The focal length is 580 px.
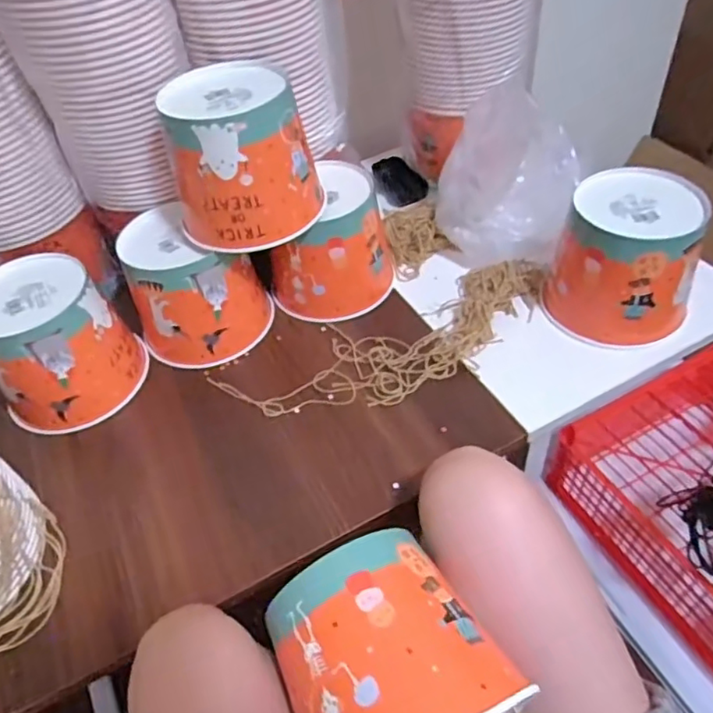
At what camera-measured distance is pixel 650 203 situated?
0.61 m

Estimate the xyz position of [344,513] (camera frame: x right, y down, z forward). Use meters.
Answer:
(-0.011, 0.149, 0.553)

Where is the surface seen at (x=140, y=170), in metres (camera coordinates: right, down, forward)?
(-0.251, -0.216, 0.676)

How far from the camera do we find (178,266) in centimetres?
61.8

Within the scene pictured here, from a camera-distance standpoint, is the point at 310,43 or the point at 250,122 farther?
the point at 310,43

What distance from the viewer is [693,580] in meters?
0.78

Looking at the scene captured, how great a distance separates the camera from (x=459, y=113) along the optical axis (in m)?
0.75

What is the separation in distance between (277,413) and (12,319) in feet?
0.94

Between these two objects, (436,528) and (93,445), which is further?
(93,445)

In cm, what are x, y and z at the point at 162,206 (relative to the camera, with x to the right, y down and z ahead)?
(-23.2, -18.0, 69.8)

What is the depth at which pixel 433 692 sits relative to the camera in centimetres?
34.2

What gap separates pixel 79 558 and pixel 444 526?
1.127ft

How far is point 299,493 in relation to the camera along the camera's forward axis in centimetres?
57.4

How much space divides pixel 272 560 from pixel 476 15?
642 mm

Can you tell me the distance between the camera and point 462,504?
458 millimetres

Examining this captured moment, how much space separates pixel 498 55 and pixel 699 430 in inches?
25.03

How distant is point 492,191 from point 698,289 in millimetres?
275

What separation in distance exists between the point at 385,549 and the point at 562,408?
357mm

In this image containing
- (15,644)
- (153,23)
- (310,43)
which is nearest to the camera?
(15,644)

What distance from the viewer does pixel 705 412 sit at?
38.03 inches

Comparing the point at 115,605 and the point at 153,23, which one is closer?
the point at 115,605

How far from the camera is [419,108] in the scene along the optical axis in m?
0.81

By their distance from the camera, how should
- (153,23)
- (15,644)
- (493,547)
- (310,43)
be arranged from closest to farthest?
(493,547)
(15,644)
(153,23)
(310,43)
